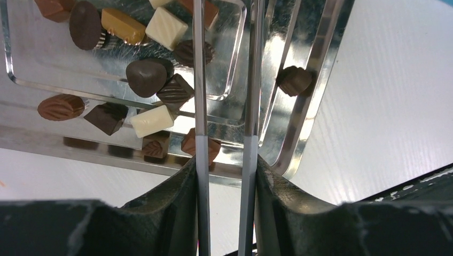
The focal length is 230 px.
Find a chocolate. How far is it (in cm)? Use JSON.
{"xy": [62, 108], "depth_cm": 20.3}
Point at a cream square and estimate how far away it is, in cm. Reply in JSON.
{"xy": [165, 29], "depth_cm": 18.4}
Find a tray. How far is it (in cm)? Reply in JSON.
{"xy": [49, 66], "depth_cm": 20.7}
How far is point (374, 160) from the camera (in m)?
0.249
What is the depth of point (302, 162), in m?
0.247
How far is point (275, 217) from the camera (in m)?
0.069
